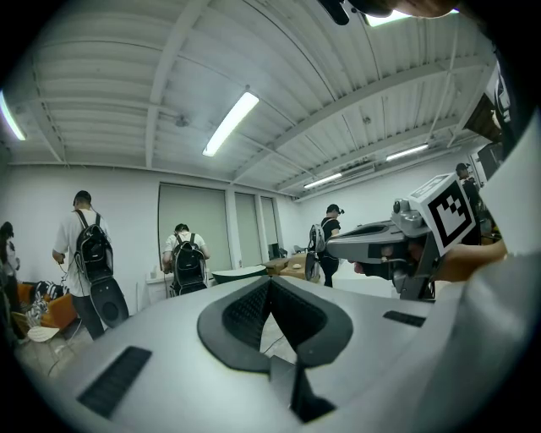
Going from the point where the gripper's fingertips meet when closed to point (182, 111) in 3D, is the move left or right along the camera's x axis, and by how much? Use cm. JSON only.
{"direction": "left", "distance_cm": 116.1}

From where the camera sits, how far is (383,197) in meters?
3.312

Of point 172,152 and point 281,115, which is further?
point 172,152

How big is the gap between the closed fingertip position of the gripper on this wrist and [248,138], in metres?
2.060

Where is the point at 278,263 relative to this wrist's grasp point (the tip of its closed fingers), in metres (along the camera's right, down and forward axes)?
(0.232, 1.176, 2.948)

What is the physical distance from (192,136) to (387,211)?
17.737ft

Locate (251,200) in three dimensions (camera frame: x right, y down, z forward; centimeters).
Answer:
(-54.9, -42.7, 395.8)

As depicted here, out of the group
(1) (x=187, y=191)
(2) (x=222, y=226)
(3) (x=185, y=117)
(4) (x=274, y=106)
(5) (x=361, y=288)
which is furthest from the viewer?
(2) (x=222, y=226)

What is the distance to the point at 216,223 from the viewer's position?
9.878ft

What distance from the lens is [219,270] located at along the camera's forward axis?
2771 mm

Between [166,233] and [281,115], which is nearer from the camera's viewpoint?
[281,115]

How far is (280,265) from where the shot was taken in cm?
290.1

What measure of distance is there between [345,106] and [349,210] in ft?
11.840

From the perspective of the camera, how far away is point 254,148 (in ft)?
7.737

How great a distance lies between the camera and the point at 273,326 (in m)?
1.431

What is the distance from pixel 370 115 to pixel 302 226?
434.1cm

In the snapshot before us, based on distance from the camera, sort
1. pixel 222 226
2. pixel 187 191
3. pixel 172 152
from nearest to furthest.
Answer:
pixel 172 152
pixel 187 191
pixel 222 226

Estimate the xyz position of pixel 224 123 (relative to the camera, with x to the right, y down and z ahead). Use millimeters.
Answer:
(-525, -1071, 1275)

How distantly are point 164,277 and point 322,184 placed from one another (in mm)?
5118

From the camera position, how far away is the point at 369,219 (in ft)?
11.836

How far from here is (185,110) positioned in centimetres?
122.1

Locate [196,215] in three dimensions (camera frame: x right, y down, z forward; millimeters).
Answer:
(-1658, 20, 2692)

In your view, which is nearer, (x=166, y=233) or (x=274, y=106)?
(x=274, y=106)

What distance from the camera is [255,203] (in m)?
4.013

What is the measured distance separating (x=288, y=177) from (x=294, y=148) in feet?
4.664

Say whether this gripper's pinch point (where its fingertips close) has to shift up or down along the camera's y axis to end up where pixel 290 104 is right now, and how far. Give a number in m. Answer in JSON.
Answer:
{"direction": "up", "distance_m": 1.597}

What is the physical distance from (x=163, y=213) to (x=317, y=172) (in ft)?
12.891
